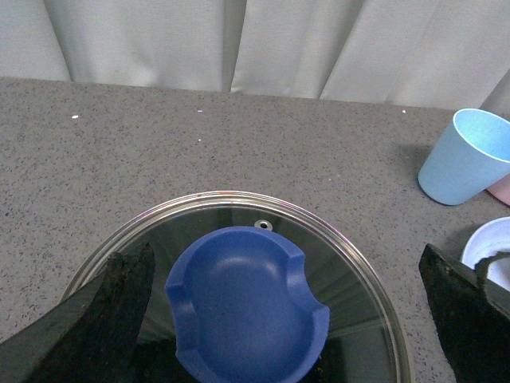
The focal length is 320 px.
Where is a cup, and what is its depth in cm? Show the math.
Position in the image: (468, 159)
Opposite edges: (444, 204), (499, 116)
Size in the image = sqrt((499 - 444)**2 + (204 - 116)**2) = 104 px
Real size ~ 10.3 cm
Distance = focal length * real size / size in the image = 320 * 10.3 / 104 = 31.7 cm
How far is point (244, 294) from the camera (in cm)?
11.7
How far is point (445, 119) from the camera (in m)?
0.462
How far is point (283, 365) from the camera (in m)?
0.102
